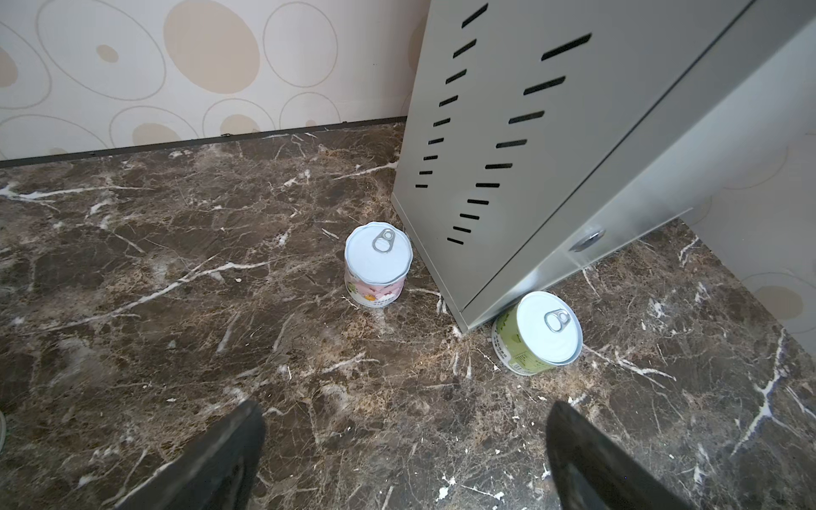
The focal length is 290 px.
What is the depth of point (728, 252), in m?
0.55
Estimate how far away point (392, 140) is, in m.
0.49
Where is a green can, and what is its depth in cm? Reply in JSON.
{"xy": [536, 328], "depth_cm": 30.3}
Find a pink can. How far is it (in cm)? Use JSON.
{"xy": [377, 264], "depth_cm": 30.4}
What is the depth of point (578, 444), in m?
0.08
